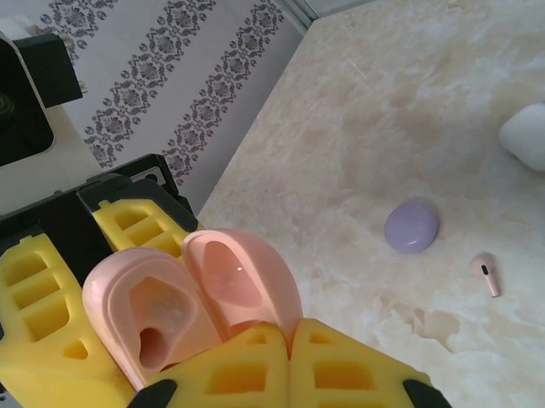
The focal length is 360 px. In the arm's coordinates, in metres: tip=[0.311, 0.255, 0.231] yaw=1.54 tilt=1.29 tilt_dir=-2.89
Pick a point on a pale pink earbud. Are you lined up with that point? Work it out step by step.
Pale pink earbud: at (483, 264)
Going straight down, the gripper lands at: (292, 340)
Gap right in the picture ≈ 0.011 m
Gap up in the picture ≈ 0.110 m
Picture right, in the arm's axes = (cos(yaw), sin(yaw)) = (cos(1.54), sin(1.54)) = (0.031, 1.000)
Picture up, in the arm's axes = (-sin(yaw), cos(yaw)) = (-1.000, 0.031)
Move = gap right × picture right + gap up × picture up = 0.011 × (0.031, 1.000) + 0.110 × (-1.000, 0.031) = (-0.110, 0.014) m
Goal = tip + move = (0.311, 0.255) + (-0.110, 0.014) = (0.201, 0.269) m
Distance to move = √((-0.110)² + 0.014²) = 0.111 m
Lined up (within 0.02 m)? 0.111 ≥ 0.02, so no
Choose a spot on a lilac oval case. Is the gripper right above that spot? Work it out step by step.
Lilac oval case: at (412, 225)
Going straight down, the gripper lands at: (292, 340)
Gap right in the picture ≈ -0.031 m (as if seen from straight overhead; perspective puts the point's pixel right of the landing spot)
Gap up in the picture ≈ 0.164 m
Picture right, in the arm's axes = (cos(yaw), sin(yaw)) = (cos(1.54), sin(1.54)) = (0.031, 1.000)
Picture up, in the arm's axes = (-sin(yaw), cos(yaw)) = (-1.000, 0.031)
Move = gap right × picture right + gap up × picture up = -0.031 × (0.031, 1.000) + 0.164 × (-1.000, 0.031) = (-0.165, -0.026) m
Goal = tip + move = (0.311, 0.255) + (-0.165, -0.026) = (0.146, 0.229) m
Distance to move = √((-0.165)² + (-0.026)²) = 0.167 m
Lined up (within 0.02 m)? 0.167 ≥ 0.02, so no
